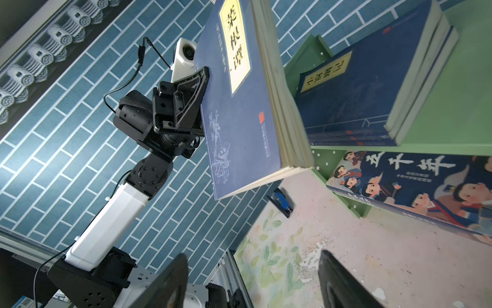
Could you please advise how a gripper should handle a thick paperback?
Grip it firmly across its thickness so the pages stay closed, and keep it well supported so that it doesn't slip or bend.

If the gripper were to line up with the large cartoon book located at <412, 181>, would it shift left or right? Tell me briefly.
Right for the large cartoon book located at <412, 181>.

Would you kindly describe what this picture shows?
A black and white robot arm holds up a blue book with a yellow label beside a green shelf of similar books, with cartoon figures on a dark blue item below and a blue brick-patterned wall behind.

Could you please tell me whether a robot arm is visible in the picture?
Yes, a black and white robot arm is visible on the left.

